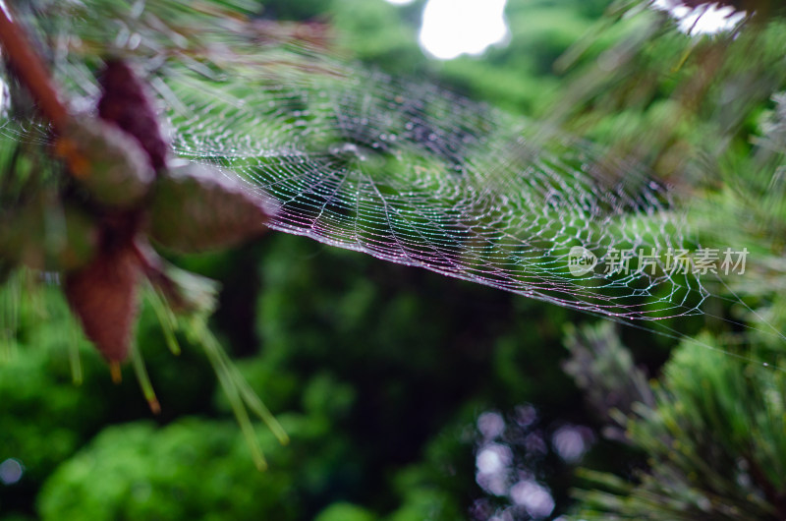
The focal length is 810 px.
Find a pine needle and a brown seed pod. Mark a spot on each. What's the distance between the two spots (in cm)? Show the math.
Pine needle: at (143, 378), depth ≈ 33.6 cm
Brown seed pod: at (203, 210), depth ≈ 23.9 cm
Offset across the image ≈ 8.0 cm
Depth offset = 33.6 − 23.9 = 9.7 cm
Total distance = √(offset across the image² + depth offset²) = √(8.0² + 9.7²) = 12.6 cm
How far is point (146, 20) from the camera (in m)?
0.308
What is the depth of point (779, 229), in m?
0.464
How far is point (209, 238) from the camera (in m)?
0.240
